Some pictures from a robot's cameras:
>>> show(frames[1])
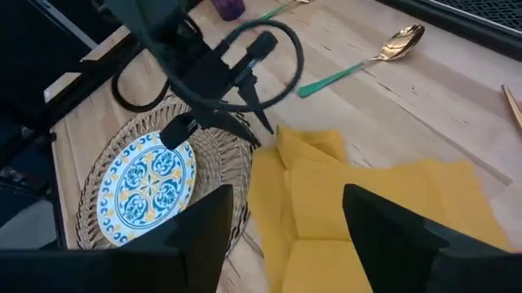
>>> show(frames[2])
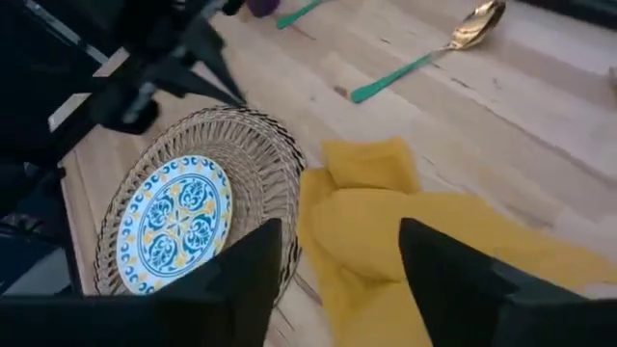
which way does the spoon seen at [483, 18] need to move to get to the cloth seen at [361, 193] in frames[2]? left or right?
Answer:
Left
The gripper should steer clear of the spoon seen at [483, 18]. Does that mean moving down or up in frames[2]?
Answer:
Down
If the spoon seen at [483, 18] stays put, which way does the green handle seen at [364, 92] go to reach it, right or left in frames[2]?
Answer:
Right
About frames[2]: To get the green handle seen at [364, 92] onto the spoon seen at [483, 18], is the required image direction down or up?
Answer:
Up
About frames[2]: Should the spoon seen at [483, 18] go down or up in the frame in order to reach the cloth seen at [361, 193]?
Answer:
Down
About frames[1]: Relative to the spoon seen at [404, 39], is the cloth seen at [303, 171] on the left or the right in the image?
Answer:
Left
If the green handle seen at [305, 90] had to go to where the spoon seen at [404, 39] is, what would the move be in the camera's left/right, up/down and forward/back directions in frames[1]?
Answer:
13.8 cm to the right, then 6.4 cm up, then 5.5 cm back
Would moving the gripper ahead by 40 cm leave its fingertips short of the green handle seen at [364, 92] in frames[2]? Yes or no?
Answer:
No
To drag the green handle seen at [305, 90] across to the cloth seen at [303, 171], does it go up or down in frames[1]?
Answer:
Down
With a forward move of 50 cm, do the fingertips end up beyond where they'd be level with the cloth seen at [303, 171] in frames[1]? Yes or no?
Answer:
Yes
